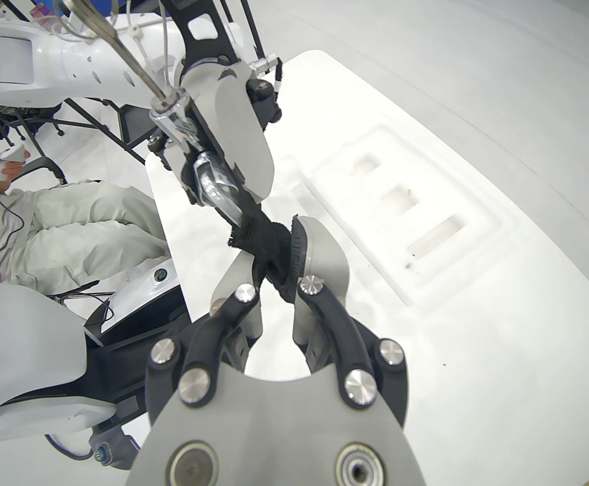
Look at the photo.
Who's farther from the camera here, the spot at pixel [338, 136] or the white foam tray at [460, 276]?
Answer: spot at pixel [338, 136]
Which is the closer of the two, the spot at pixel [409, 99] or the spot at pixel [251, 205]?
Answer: spot at pixel [251, 205]
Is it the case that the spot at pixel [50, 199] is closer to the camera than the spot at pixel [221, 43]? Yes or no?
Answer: No.
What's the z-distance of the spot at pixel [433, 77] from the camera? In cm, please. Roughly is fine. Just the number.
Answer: 105
